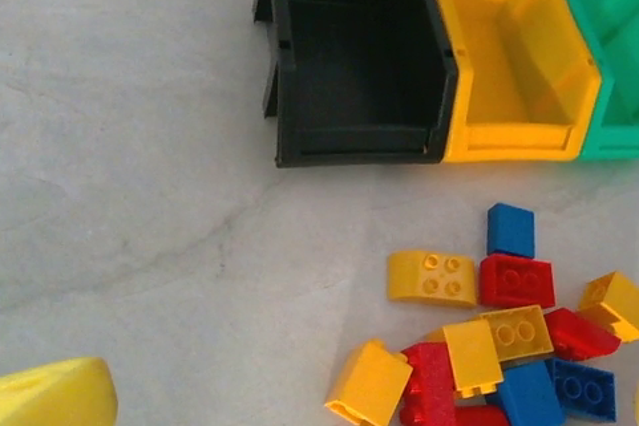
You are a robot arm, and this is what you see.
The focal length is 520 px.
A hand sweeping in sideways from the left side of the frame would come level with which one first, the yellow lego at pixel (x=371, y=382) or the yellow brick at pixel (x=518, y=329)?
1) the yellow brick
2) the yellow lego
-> 2
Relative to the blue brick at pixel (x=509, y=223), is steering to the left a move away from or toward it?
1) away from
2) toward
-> 1
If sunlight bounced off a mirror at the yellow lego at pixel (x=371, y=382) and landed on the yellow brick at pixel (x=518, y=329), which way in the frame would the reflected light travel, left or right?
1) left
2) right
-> 2
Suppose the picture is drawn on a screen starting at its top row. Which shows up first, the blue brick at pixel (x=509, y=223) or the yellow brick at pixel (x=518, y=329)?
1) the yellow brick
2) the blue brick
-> 2
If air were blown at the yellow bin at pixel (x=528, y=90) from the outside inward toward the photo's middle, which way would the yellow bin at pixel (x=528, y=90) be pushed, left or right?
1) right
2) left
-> 2
